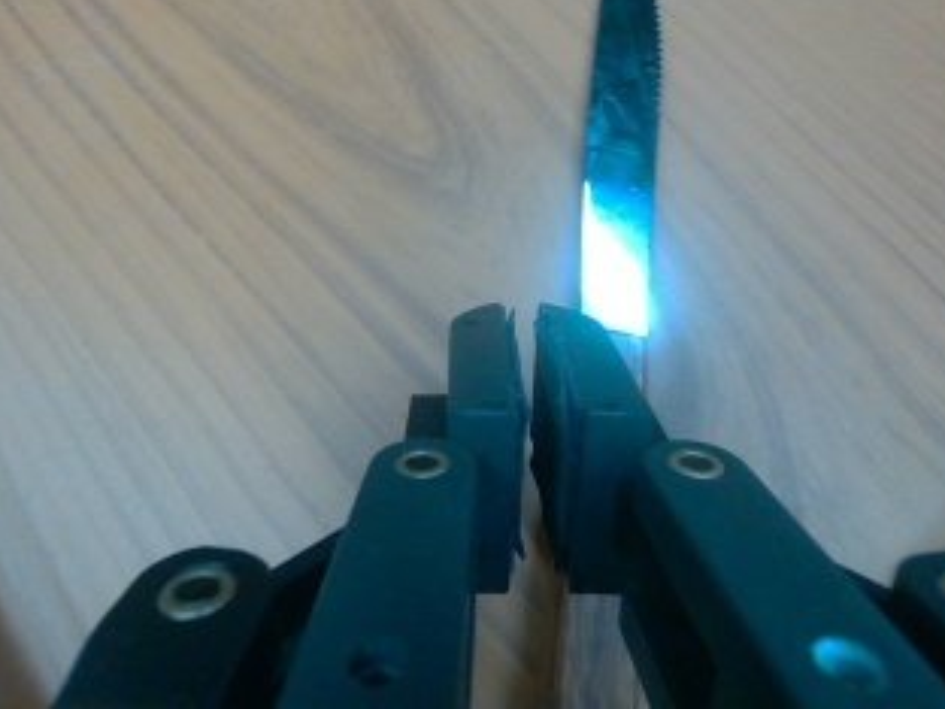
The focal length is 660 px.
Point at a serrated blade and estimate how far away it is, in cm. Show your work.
Pixel: (619, 192)
Edges: (586, 180), (653, 183)
Apparent size = sqrt((653 - 586)^2 + (183 - 180)^2) = 67 px
Real size ≈ 1.4 cm
Depth = focal length * real size / apparent size = 660 * 1.4 / 67 = 13.8 cm
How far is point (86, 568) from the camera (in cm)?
11.3
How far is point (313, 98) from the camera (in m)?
0.143
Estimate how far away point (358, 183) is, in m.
0.137
